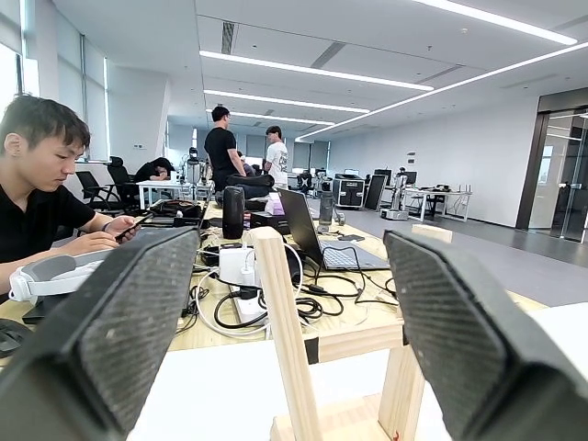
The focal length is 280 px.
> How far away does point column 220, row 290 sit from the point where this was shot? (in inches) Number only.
25.2
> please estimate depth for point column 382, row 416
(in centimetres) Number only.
27.9
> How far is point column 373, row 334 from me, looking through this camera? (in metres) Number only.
0.214
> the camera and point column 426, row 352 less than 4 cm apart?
No
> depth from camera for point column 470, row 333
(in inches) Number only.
2.2
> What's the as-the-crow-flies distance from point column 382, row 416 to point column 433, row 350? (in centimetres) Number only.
26.7
